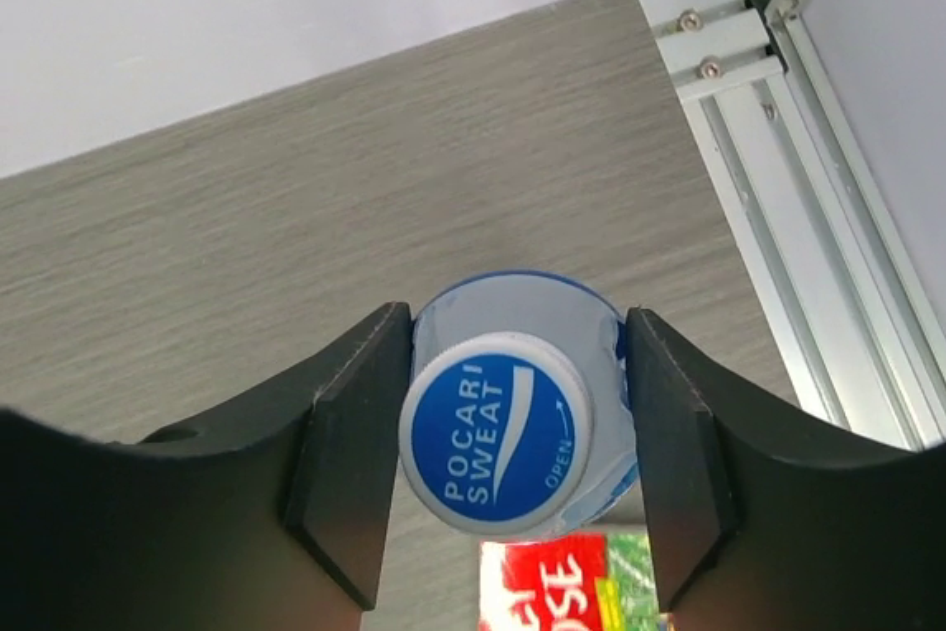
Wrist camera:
1. the blue Pocari Sweat cap, width
No need to be exact.
3 cm
2. Which is closer to the camera if you compare the blue Pocari Sweat cap and the metal rail?
the blue Pocari Sweat cap
